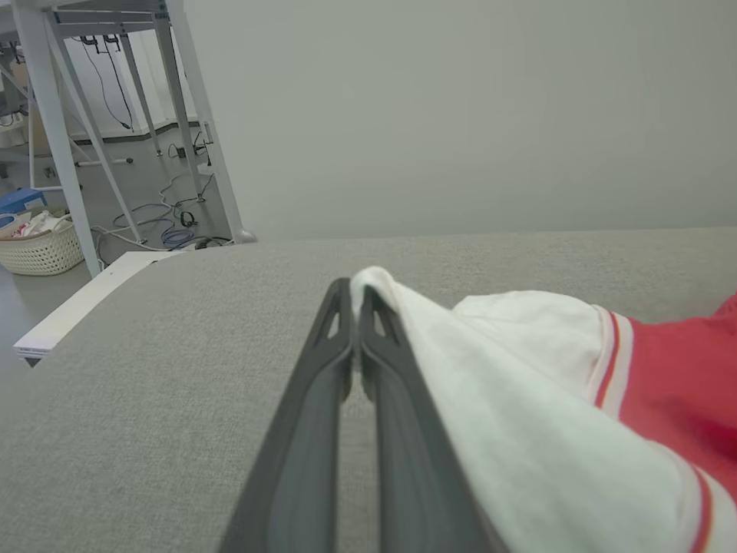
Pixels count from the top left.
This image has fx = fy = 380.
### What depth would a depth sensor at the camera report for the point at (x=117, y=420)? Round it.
25 cm from the camera.

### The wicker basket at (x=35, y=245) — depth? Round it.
Maybe 109 cm.

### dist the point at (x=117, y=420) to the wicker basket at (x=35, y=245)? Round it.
~123 cm

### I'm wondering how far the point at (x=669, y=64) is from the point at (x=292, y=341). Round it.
My estimate is 61 cm.

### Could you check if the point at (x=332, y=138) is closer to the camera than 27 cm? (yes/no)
No.

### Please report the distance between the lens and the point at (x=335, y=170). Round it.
It's roughly 66 cm from the lens.

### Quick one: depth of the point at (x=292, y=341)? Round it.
That's 30 cm.

